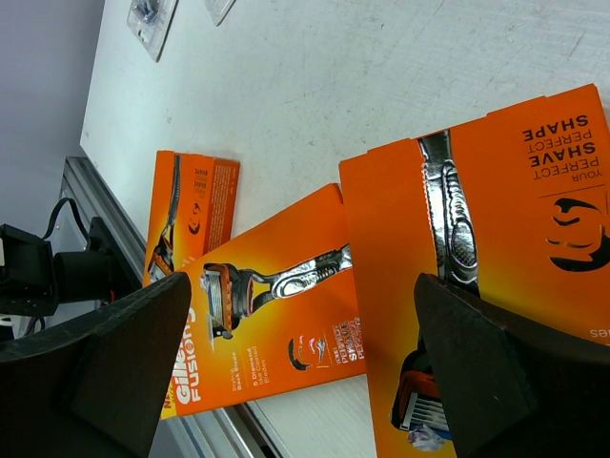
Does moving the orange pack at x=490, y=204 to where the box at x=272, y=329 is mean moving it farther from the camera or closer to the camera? farther
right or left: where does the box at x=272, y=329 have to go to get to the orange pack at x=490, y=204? right
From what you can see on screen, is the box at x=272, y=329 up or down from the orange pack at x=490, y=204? down
